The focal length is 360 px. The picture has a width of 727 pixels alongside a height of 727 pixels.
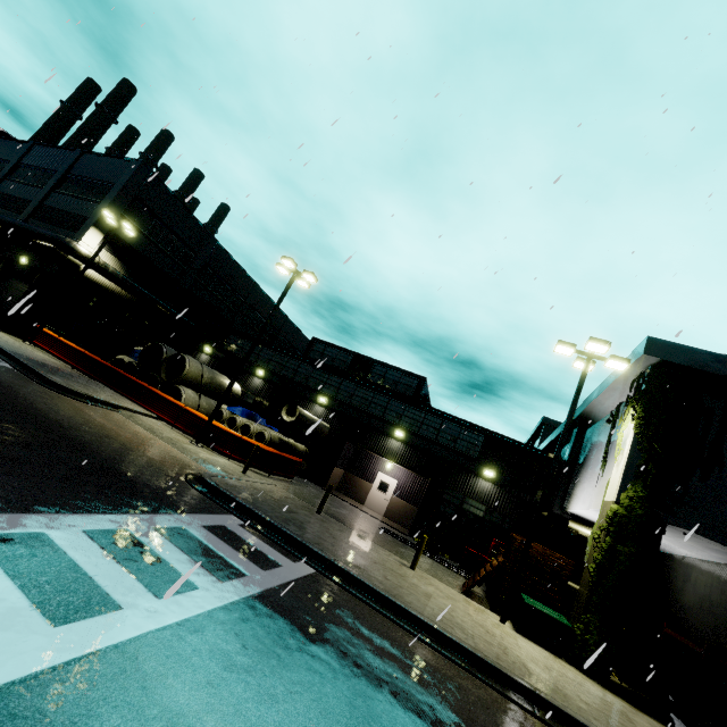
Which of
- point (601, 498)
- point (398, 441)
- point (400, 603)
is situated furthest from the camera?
point (398, 441)

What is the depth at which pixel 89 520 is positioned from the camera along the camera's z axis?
6035 millimetres

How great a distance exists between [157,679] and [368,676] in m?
3.27

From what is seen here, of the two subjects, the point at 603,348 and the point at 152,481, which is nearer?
the point at 152,481

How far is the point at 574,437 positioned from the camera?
71.1 ft

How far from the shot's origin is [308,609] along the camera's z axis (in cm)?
672

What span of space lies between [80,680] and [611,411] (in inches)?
804

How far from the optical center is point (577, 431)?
2169cm

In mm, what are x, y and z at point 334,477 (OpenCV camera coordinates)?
(-1983, 7817, 24891)

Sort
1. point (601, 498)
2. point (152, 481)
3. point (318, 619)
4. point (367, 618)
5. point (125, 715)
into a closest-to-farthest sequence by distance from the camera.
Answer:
point (125, 715) < point (318, 619) < point (367, 618) < point (152, 481) < point (601, 498)

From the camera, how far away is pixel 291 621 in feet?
19.7

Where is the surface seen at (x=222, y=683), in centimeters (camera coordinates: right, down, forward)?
(-157, 355, 404)

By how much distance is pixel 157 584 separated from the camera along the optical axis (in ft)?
17.2

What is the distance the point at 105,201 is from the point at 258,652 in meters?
31.6

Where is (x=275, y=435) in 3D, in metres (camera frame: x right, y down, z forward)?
(-5.09, 4.17, 21.03)

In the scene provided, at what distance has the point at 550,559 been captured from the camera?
1289 cm

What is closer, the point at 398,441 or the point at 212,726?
the point at 212,726

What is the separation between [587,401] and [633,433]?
6.99 meters

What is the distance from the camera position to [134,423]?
51.5 feet

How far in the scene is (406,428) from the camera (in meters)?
24.0

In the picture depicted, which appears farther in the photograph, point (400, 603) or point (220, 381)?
point (220, 381)

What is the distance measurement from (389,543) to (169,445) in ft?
33.7

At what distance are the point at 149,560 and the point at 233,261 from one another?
118ft
